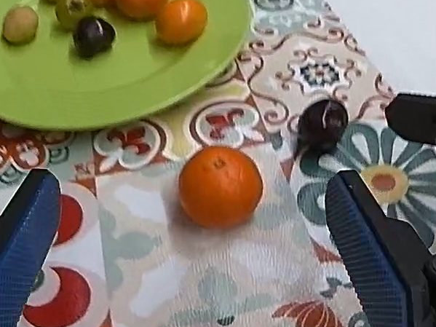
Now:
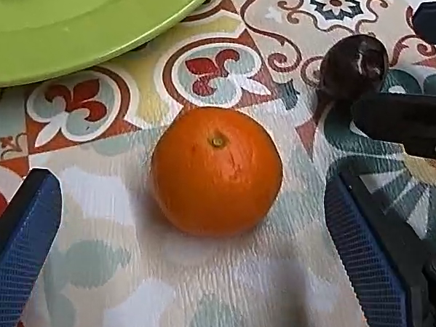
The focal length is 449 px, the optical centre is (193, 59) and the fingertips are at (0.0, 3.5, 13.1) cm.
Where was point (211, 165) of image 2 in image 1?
[214, 179]
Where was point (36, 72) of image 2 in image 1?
[100, 121]
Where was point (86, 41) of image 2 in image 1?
[136, 100]
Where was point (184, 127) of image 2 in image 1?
[200, 157]
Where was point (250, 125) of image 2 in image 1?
[243, 157]
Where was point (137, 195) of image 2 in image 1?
[169, 202]
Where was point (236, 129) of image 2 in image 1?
[232, 158]
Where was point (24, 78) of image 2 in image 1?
[91, 125]
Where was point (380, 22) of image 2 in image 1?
[353, 88]
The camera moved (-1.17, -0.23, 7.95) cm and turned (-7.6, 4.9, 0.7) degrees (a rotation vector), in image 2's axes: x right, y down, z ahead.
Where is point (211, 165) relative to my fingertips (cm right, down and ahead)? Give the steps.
Same point in image 1: (214, 179)
Lens distortion: small
Corrected for the turn = (214, 179) rotated by (7.6, -4.9, -0.7) degrees = (177, 117)
Shift in y = 117 − 165 = -48 px
Pixels from centre = 117 − 59 = 58 px
Depth = (focal length × move down − pixels from centre × move ahead) / shift = (449 × (-0.23) − 58 × 7.95) / (-48) = (-103.27 − 461.1) / (-48) = -564.37 / (-48) = 11.8 cm
Right of the camera = (x − centre x) × depth / focal length = (211 − 193) × 11.8 / 449 = 0.5 cm
Down from the camera = (y − centre y) × depth / focal length = (165 − 59) × 11.8 / 449 = 2.8 cm
From the fingertips = (right, down, depth) − fingertips = (0.5, 2.8, 11.8) − (0.0, 3.5, 13.1) = (0.5, -0.7, -1.3) cm
Would the fingertips close on that exact spot? yes
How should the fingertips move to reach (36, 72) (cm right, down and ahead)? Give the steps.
Same point in image 1: (100, 121)
Lens distortion: too large to triangulate
Depth ≈ 15.4 cm
Right of the camera ≈ -5.6 cm
Down from the camera ≈ 0.5 cm
From the fingertips = (right, down, depth) − fingertips = (-5.6, 0.5, 15.4) − (0.0, 3.5, 13.1) = (-5.6, -3.0, 2.3) cm
Would the fingertips close on that exact spot? no
